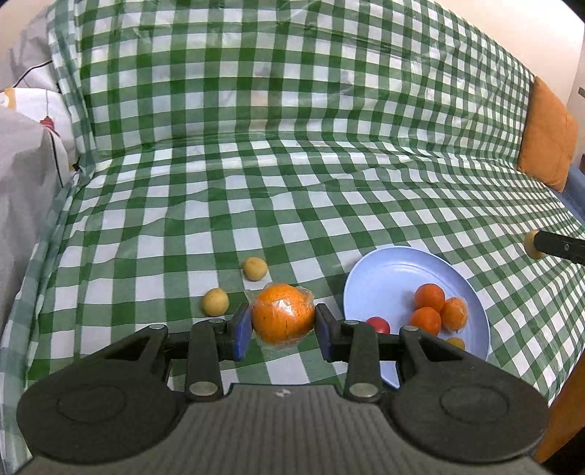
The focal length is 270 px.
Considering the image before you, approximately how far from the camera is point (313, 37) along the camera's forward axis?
16.24 inches

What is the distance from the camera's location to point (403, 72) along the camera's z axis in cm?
49.5

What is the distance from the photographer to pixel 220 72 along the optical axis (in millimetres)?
408

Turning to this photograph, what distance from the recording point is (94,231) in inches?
11.77

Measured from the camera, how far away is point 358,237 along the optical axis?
36.5cm

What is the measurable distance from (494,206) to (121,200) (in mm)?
770

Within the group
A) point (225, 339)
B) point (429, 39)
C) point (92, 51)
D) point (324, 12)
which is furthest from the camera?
point (429, 39)

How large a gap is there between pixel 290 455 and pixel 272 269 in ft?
0.914

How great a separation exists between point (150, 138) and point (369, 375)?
0.516m

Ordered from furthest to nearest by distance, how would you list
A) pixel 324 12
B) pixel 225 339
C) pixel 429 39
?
pixel 429 39, pixel 324 12, pixel 225 339

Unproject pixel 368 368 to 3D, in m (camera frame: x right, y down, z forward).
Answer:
(0.023, 0.035, 0.068)

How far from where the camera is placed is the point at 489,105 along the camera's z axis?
0.596m

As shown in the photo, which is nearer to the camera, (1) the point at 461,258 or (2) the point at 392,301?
(2) the point at 392,301

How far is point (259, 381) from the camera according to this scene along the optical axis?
0.727ft

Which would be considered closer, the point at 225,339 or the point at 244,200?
the point at 225,339

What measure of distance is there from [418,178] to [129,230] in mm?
533

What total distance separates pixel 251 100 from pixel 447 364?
515mm

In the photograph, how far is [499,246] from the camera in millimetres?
408

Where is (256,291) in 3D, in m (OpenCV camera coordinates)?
(-0.032, 0.052, 0.295)

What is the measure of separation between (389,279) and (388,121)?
1.432ft

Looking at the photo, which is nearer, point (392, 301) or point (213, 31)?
point (392, 301)

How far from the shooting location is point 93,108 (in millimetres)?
350

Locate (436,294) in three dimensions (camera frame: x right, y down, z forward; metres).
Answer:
(0.170, 0.057, 0.270)
